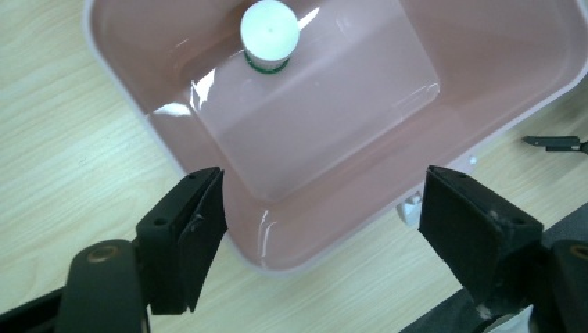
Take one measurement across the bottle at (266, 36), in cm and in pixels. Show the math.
True span ~ 3.9 cm
Edges: (240, 36), (298, 36)
Apparent span = 298 - 240 = 58 px
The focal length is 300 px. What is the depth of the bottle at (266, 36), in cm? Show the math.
Distance from the camera = focal length * true span / apparent span = 300 * 3.9 / 58 = 20.2 cm
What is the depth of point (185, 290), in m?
0.071
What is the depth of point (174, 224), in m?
0.067
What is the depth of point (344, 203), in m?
0.189
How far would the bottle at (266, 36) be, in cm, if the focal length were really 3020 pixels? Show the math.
Distance from the camera = focal length * true span / apparent span = 3020 * 3.9 / 58 = 203.1 cm
